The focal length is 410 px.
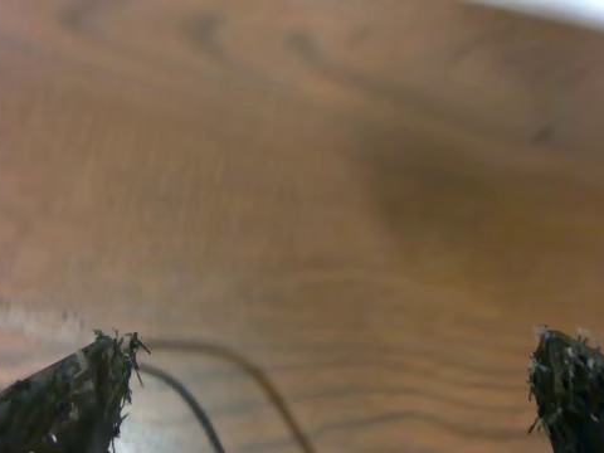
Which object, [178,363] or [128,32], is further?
[128,32]

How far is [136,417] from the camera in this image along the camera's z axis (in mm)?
251

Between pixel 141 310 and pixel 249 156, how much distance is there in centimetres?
12.2

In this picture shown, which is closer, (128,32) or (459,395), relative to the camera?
(459,395)

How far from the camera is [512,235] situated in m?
0.268

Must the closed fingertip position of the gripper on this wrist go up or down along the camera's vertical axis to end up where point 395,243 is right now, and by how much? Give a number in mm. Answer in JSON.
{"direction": "up", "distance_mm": 23}

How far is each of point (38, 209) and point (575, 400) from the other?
0.308 meters

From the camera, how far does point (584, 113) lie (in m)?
0.284

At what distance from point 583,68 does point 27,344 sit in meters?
0.426

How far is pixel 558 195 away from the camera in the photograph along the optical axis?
27.3cm

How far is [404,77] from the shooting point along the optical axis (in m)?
0.291

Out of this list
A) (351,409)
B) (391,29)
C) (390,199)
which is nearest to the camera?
(351,409)

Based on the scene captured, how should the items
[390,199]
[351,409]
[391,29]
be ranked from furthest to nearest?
[391,29], [390,199], [351,409]

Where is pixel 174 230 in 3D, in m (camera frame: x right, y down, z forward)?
(-0.084, 0.003, 0.273)

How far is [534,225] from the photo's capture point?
0.883 ft

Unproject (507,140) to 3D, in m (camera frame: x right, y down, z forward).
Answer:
(0.146, -0.061, 0.281)

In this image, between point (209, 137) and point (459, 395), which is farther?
point (209, 137)

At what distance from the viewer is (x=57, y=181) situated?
28.1cm

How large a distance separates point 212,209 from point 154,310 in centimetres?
7.4

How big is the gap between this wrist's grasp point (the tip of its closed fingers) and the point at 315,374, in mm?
170

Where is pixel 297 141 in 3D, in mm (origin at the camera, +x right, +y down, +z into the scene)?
(-3, -59, 283)

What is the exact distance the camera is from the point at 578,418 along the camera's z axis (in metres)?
0.070

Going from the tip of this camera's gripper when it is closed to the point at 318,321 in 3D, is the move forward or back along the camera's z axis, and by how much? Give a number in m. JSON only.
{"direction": "forward", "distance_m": 0.165}

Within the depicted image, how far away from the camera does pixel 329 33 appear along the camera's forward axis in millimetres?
299

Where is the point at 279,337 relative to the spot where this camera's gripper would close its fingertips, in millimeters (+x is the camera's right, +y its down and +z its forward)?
(-18, 36, 164)

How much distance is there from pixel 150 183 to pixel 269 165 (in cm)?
8.1

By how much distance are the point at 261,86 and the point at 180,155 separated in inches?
2.95
